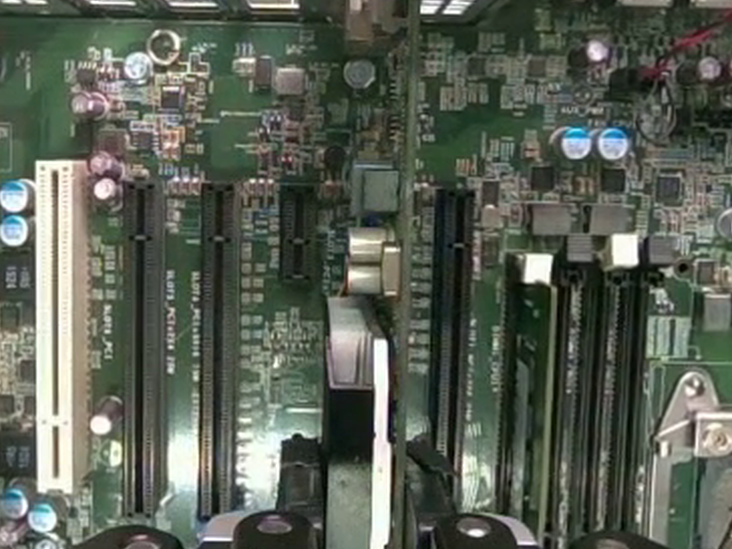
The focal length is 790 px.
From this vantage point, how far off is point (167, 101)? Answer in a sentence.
Point (167, 101) lies at roughly 8.0 inches from the camera.
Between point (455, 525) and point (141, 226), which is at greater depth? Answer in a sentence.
Depth comparison of point (455, 525) and point (141, 226): the farther is point (141, 226).
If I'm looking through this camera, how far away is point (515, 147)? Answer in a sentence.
The camera is separated from point (515, 147) by 8.2 inches.
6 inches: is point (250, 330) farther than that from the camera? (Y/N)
Y.
